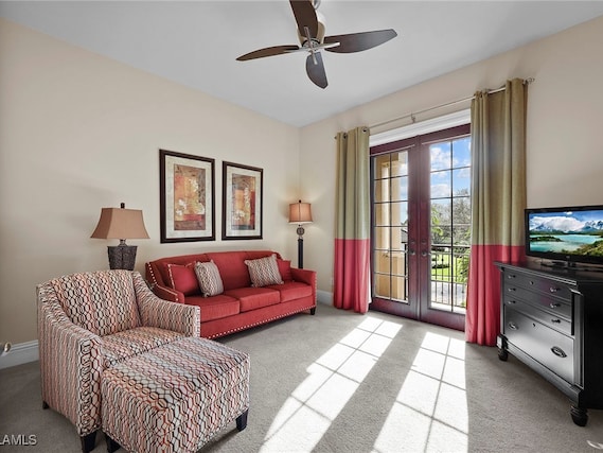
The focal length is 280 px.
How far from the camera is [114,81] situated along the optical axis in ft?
9.89

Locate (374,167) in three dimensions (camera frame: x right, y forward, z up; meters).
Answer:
(1.06, 4.13, 0.86)

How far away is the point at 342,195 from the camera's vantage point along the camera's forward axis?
4.15 m

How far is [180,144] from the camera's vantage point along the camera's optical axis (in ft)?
11.6

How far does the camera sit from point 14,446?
1569mm

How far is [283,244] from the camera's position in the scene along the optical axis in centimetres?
476

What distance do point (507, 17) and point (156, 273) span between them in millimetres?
4020

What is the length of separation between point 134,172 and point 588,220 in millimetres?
4116

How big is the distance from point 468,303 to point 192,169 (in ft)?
11.7

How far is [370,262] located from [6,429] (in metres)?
3.69

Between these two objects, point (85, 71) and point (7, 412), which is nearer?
point (7, 412)

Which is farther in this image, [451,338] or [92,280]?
[451,338]

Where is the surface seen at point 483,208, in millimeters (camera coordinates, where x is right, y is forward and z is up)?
(1823, 2832, 181)

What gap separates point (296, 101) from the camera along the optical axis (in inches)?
156

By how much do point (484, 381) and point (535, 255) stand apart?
112 centimetres

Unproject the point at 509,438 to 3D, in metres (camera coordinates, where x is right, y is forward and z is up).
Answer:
(1.18, 1.61, -1.21)

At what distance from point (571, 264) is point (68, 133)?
451 centimetres

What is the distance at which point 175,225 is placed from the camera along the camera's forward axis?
11.4 ft

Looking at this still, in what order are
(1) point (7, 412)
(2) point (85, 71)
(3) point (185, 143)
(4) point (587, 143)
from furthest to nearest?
(3) point (185, 143) > (2) point (85, 71) > (4) point (587, 143) > (1) point (7, 412)

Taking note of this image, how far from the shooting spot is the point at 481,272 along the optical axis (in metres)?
2.86

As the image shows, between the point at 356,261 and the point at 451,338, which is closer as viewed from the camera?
the point at 451,338

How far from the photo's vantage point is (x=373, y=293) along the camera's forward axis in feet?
13.5

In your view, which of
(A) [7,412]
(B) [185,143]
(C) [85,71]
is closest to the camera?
(A) [7,412]
